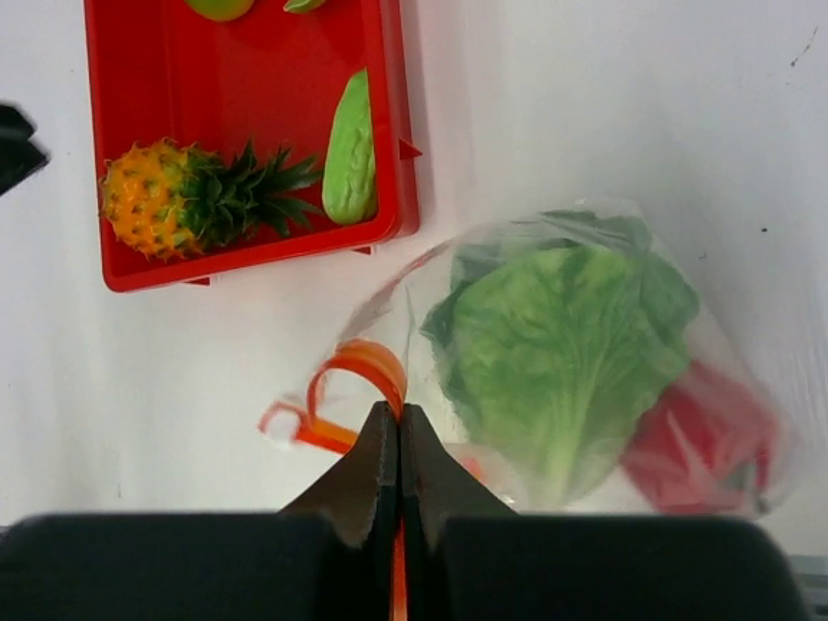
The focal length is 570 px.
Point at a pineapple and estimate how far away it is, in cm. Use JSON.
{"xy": [174, 203], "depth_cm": 43.5}
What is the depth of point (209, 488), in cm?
54.2
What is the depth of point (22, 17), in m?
0.670
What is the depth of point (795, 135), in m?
0.332
